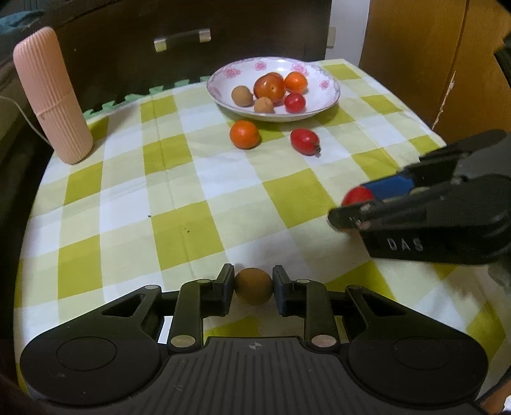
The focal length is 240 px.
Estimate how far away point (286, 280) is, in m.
0.120
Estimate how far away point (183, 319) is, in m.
0.074
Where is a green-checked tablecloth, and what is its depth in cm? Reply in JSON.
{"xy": [179, 198], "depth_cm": 22.2}
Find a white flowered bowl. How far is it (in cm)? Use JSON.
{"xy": [323, 81], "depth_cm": 30.9}
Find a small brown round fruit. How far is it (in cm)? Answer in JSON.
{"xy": [254, 286], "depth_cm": 13.9}
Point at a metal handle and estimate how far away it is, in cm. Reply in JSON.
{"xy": [183, 38], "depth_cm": 28.6}
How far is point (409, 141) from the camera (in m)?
0.274
